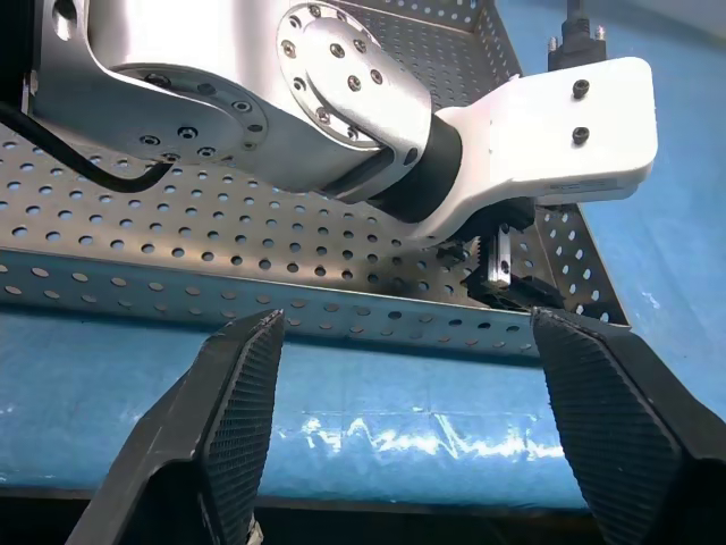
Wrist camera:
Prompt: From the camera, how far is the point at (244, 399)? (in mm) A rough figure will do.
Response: 73 millimetres

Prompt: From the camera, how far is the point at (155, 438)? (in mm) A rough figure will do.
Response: 61 millimetres

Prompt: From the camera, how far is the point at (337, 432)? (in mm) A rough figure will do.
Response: 205 millimetres

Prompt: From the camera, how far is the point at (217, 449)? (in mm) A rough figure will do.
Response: 62 millimetres

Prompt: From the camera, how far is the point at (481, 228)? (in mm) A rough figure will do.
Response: 205 millimetres

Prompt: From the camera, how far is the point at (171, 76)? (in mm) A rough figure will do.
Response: 125 millimetres

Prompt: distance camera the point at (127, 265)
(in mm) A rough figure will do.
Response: 179 millimetres

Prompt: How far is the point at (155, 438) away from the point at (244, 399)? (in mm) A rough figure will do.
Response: 15 millimetres

